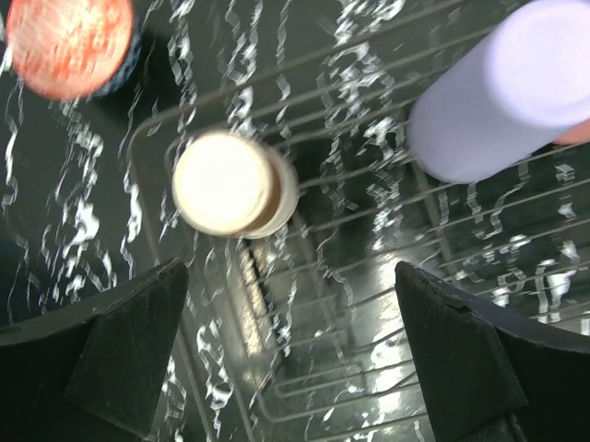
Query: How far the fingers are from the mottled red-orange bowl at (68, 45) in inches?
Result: 13.7
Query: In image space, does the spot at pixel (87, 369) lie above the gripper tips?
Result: no
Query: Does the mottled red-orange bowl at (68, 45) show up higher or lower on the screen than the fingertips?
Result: higher
